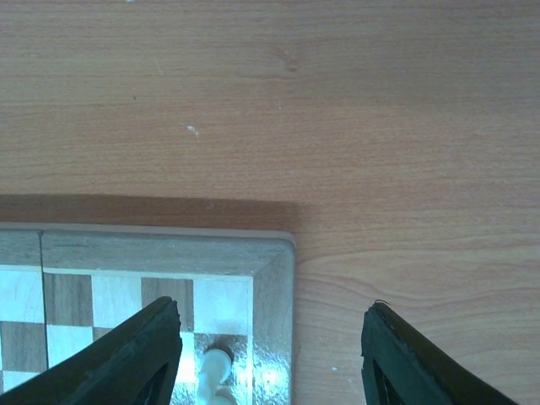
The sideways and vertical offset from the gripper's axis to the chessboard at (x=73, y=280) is 11.4cm to the left and 4.9cm down.
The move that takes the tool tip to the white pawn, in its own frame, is 3.1cm to the left, 8.1cm down and 4.8cm forward.
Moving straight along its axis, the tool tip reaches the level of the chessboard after 7.5cm.
